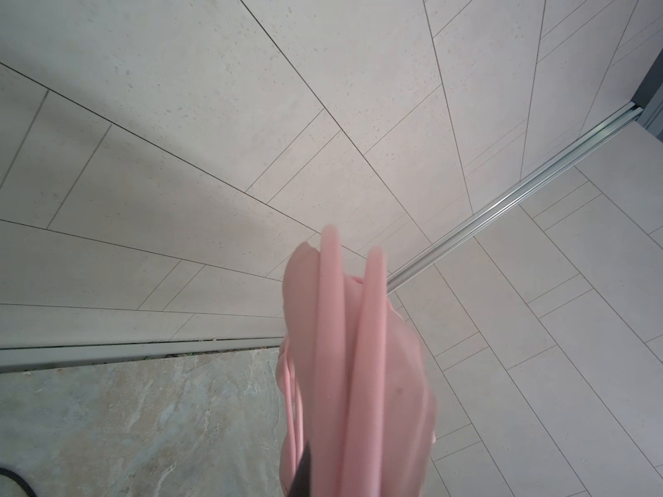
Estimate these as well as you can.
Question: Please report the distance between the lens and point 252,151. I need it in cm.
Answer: Roughly 30.5 cm.

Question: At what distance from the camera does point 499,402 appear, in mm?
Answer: Roughly 635 mm.

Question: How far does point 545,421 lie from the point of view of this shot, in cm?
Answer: Roughly 58.6 cm.

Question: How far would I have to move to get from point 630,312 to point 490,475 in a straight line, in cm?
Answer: Roughly 44.3 cm.

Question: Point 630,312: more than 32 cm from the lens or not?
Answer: Yes.

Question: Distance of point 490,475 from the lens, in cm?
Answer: Roughly 61.4 cm.

